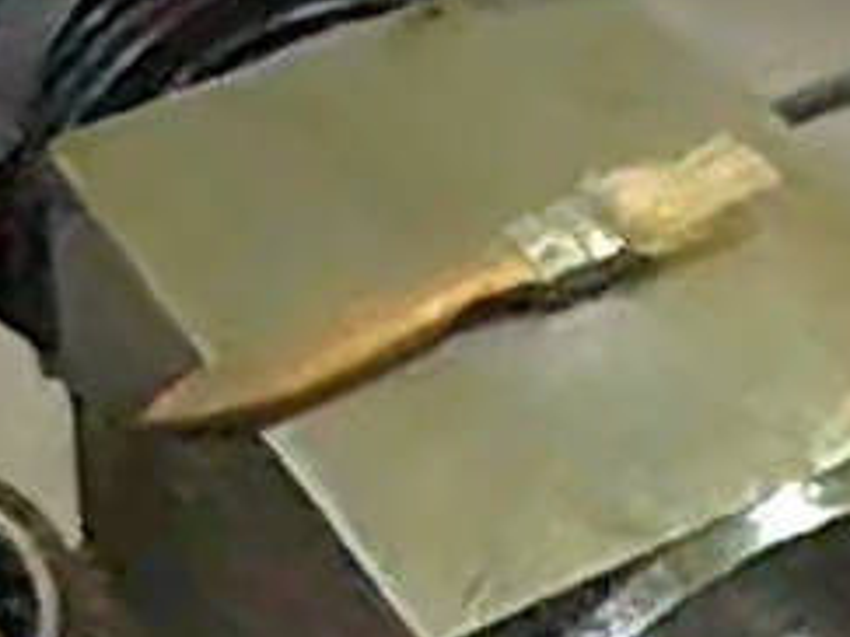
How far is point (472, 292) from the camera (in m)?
0.520
